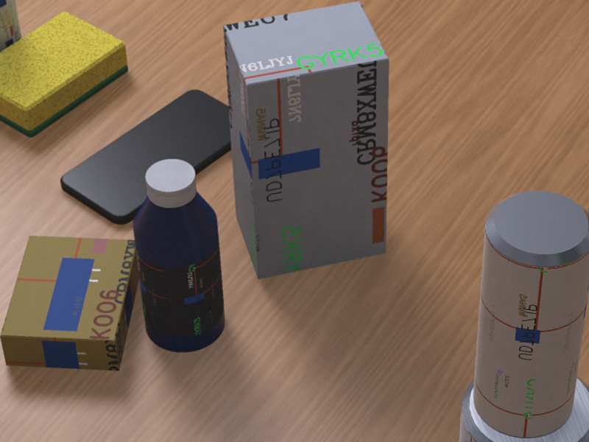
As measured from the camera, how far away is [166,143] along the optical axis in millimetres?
1221

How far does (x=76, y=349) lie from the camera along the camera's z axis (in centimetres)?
105.9

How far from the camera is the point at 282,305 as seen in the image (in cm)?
110.9

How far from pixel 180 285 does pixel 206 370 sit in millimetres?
65

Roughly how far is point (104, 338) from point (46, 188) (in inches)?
7.37

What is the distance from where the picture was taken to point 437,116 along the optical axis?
1.248 meters

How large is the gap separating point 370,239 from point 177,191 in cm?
17.9

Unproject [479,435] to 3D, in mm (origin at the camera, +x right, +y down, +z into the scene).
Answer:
(98, 113, 884)

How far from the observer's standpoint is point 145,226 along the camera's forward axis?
102.2cm

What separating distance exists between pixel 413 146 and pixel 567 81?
0.141m

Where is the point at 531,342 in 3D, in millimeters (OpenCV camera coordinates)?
(117, 60, 825)

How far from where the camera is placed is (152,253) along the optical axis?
102.4cm

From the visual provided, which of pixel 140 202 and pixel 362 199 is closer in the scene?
pixel 362 199

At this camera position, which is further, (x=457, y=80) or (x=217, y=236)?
(x=457, y=80)

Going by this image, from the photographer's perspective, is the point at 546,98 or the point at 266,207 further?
the point at 546,98

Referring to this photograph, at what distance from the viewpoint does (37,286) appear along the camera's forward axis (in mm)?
1087

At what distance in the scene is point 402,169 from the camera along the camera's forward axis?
1205 mm
